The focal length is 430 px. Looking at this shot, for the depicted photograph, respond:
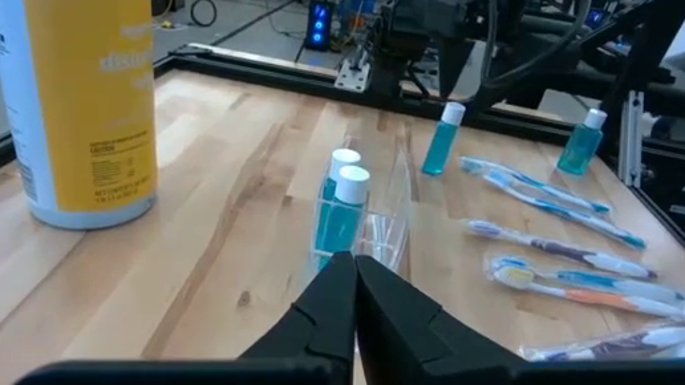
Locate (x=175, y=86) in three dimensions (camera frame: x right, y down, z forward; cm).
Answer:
(-26.6, -16.8, 66.9)

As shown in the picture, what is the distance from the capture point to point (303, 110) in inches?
26.46

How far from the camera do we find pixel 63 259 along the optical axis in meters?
0.32

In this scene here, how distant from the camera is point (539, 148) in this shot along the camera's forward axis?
71.2cm

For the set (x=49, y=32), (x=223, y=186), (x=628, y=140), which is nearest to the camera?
(x=49, y=32)

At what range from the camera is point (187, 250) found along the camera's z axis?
14.02 inches

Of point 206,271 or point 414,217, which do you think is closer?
point 206,271

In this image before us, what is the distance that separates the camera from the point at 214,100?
2.128 ft

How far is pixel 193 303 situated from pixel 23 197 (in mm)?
206

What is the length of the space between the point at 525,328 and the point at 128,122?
35.7 centimetres

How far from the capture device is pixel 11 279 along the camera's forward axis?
0.29 meters

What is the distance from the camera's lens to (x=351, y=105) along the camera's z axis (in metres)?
0.73

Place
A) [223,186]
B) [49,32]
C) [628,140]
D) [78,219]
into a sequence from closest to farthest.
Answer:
[49,32]
[78,219]
[223,186]
[628,140]

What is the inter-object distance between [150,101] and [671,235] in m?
0.59

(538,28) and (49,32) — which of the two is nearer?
(49,32)

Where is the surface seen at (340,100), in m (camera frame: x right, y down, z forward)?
(-0.005, -0.158, 0.741)

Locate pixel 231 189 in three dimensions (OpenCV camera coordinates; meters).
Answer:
(-0.118, -0.004, 0.449)

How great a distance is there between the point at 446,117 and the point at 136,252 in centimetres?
37.6

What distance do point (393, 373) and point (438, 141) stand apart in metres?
0.49

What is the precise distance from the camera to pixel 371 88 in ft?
2.40

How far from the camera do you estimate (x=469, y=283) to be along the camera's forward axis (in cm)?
38.7

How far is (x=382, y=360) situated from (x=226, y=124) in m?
0.55

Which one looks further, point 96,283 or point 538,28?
point 538,28
